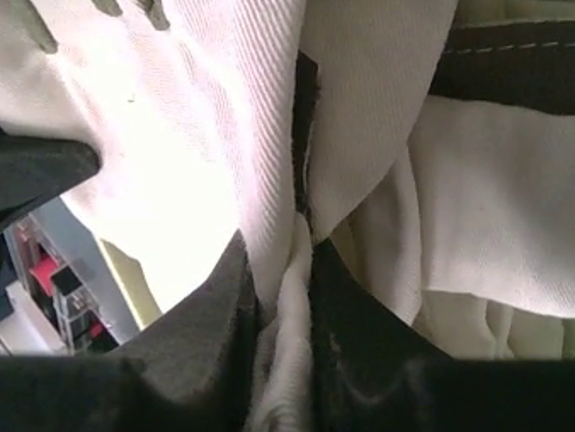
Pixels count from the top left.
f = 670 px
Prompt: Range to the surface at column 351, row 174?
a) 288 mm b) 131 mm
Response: b

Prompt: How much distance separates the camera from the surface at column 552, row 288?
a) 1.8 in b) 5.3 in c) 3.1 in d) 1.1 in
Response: b

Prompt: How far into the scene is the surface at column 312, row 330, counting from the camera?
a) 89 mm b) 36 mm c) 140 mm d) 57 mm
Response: a

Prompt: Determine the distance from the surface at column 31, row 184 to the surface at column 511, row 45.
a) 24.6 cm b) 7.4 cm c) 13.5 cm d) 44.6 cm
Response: c

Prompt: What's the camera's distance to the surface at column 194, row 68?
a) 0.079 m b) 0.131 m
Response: b

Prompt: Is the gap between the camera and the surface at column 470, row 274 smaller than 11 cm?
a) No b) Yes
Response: a

